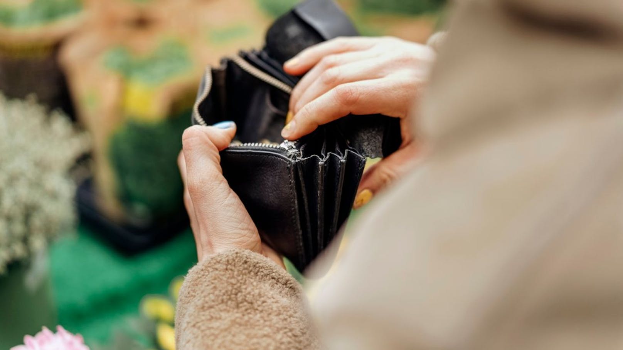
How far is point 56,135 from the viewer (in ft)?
3.50

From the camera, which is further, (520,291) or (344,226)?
(344,226)

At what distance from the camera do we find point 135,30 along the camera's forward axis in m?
1.50

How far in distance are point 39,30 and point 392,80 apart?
1247 mm

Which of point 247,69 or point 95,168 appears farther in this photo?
point 95,168

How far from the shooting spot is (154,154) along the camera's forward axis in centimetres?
146

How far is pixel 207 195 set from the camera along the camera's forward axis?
54 cm

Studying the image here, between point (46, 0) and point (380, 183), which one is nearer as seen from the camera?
point (380, 183)

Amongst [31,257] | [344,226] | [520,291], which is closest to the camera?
[520,291]

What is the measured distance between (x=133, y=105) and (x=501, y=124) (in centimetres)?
135

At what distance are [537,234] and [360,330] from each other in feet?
0.28

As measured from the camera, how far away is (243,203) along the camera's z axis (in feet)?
1.89

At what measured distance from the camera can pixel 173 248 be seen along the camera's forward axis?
1.61m

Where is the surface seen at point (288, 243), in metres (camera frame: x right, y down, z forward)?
(-0.03, 0.08, 0.59)

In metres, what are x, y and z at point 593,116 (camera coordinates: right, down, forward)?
(0.12, -0.02, 0.22)

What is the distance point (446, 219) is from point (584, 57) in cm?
9

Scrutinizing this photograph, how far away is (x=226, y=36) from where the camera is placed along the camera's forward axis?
1475 mm

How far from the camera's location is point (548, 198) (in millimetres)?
215

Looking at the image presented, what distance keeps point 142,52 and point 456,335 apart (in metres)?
1.45

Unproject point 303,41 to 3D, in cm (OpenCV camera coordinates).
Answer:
(-1, -18, 69)

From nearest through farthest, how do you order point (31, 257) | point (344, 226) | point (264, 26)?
point (344, 226), point (31, 257), point (264, 26)

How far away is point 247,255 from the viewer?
45cm

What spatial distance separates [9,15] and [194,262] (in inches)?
33.3
